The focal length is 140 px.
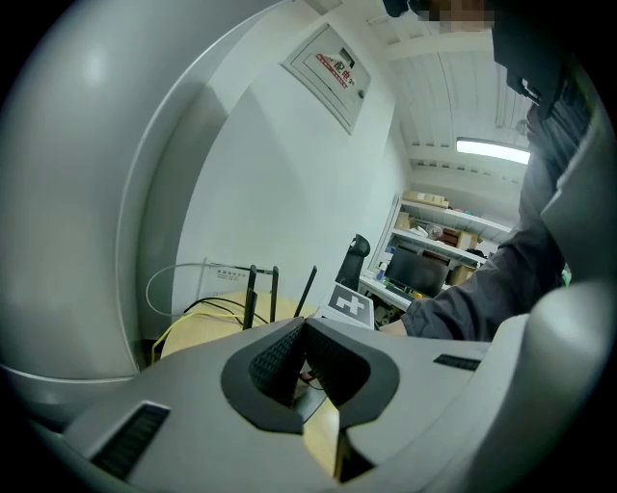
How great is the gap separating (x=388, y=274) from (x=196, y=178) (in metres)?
1.82

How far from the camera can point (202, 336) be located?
0.26 metres

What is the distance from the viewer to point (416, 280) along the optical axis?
132.7 centimetres

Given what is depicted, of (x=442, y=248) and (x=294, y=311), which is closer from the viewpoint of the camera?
(x=294, y=311)

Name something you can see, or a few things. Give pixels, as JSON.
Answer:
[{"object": "grey panel", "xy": [76, 193]}]

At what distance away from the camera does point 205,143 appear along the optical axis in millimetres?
324

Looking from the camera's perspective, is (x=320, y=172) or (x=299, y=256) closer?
(x=320, y=172)

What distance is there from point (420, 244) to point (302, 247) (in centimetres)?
199.3

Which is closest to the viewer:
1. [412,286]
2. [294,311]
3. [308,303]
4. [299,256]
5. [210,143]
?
[210,143]

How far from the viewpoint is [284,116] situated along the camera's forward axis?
0.43m

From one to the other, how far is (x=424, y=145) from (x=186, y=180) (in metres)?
2.88

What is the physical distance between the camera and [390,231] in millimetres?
1830

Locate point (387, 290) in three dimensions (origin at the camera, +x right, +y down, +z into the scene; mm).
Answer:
(820, 465, 1330)

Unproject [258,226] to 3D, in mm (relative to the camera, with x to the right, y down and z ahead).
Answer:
(-177, -67, 529)

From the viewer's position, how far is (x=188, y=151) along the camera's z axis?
0.994 feet

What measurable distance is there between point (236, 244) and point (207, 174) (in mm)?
250

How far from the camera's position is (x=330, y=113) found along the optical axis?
53.4cm

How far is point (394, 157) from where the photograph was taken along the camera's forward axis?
1.54 m
